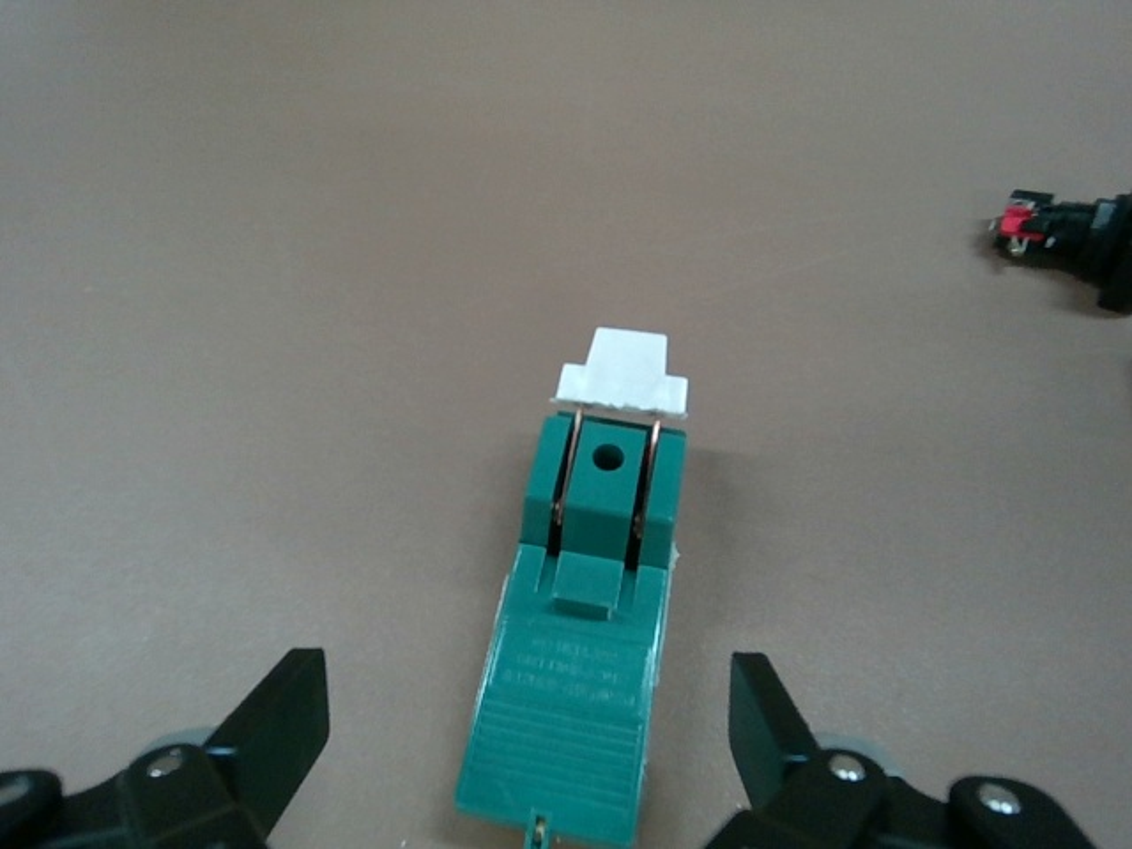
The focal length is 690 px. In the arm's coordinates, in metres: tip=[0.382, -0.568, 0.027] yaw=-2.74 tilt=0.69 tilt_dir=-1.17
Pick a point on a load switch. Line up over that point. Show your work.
Load switch: pixel (582, 611)
Going straight down, the gripper lands at: (530, 698)
Error right in the image ≈ 0.013 m
Error up in the image ≈ 0.021 m
Image right, in the arm's axes = (cos(yaw), sin(yaw)) = (cos(-2.74), sin(-2.74)) = (-0.920, -0.391)
Image up, in the arm's axes = (-sin(yaw), cos(yaw)) = (0.391, -0.920)
Move = error right × image right + error up × image up = 0.013 × (-0.920, -0.391) + 0.021 × (0.391, -0.920) = (-0.004, -0.024) m
New position = tip + move = (0.382, -0.568) + (-0.004, -0.024) = (0.378, -0.592) m
Length of the move = √((-0.004)² + (-0.024)²) = 0.024 m
Already lined up (within 0.02 m)? 0.024 ≥ 0.02, so no
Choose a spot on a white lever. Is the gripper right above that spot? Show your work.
White lever: pixel (623, 375)
Going straight down, the gripper lands at: (530, 698)
Error right in the image ≈ 0.027 m
Error up in the image ≈ 0.086 m
Image right, in the arm's axes = (cos(yaw), sin(yaw)) = (cos(-2.74), sin(-2.74)) = (-0.920, -0.391)
Image up, in the arm's axes = (-sin(yaw), cos(yaw)) = (0.391, -0.920)
Move = error right × image right + error up × image up = 0.027 × (-0.920, -0.391) + 0.086 × (0.391, -0.920) = (0.009, -0.090) m
New position = tip + move = (0.382, -0.568) + (0.009, -0.090) = (0.391, -0.658) m
Length of the move = √(0.009² + (-0.090)²) = 0.090 m
Lined up (within 0.02 m)? 0.090 ≥ 0.02, so no
